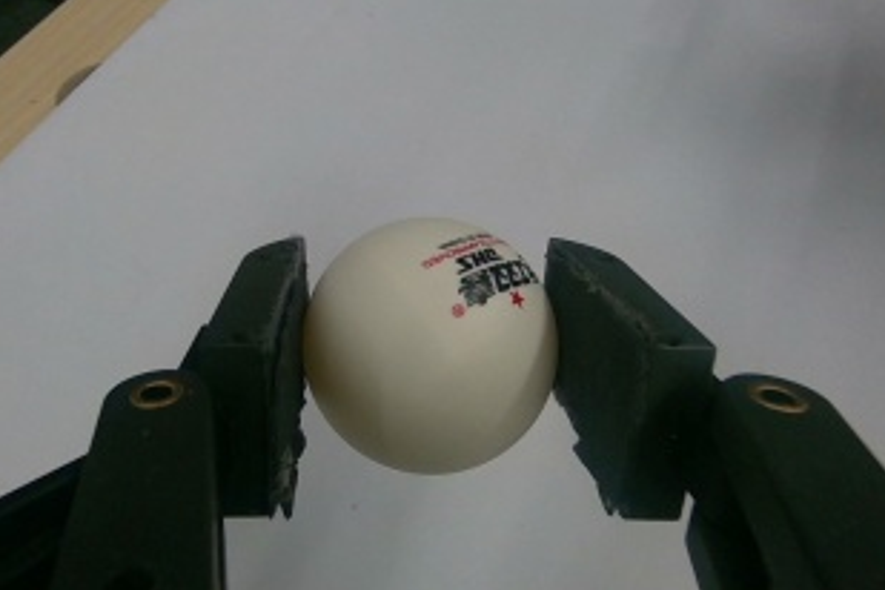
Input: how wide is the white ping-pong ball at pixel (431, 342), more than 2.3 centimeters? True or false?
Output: True.
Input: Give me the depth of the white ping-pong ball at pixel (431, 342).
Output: 7.2 centimeters.
